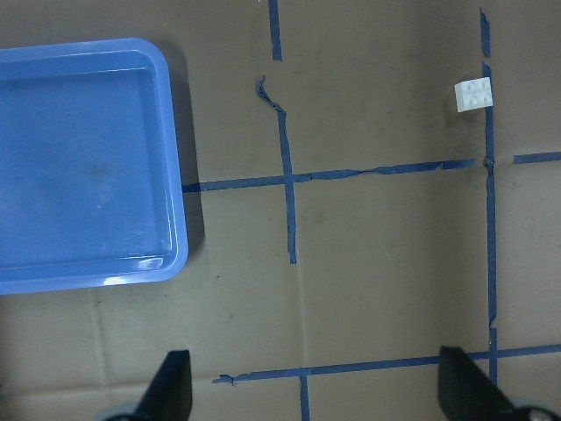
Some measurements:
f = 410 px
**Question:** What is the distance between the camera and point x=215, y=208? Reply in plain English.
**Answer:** 47.8cm.

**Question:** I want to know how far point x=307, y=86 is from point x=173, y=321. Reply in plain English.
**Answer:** Approximately 31.9cm.

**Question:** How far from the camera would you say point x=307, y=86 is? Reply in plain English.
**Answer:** Close to 46.2cm.

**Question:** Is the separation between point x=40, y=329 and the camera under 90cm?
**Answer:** yes

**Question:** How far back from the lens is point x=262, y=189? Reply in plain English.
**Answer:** 47.6cm.

